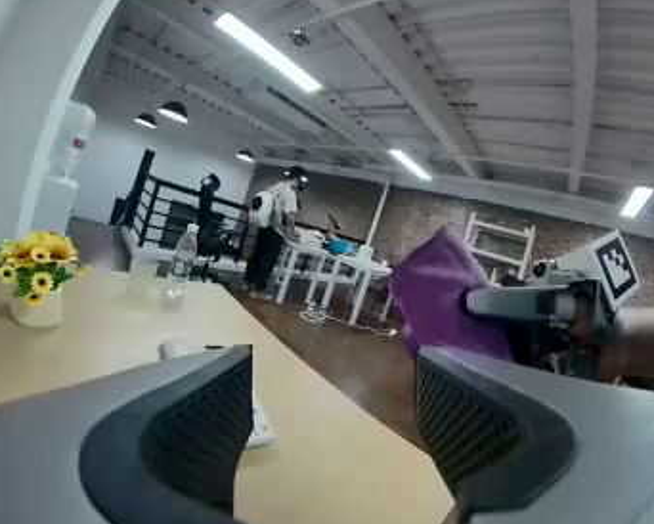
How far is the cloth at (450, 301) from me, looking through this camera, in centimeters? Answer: Somewhere near 23.9 cm.
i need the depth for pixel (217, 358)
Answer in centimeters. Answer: 8.6 cm, roughly.
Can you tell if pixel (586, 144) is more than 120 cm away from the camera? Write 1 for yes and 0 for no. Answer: 1
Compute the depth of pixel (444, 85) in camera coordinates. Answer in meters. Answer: Roughly 2.661 m.
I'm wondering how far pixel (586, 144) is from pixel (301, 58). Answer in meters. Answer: That's roughly 3.473 m.
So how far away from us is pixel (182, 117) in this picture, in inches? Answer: That's 161.9 in.
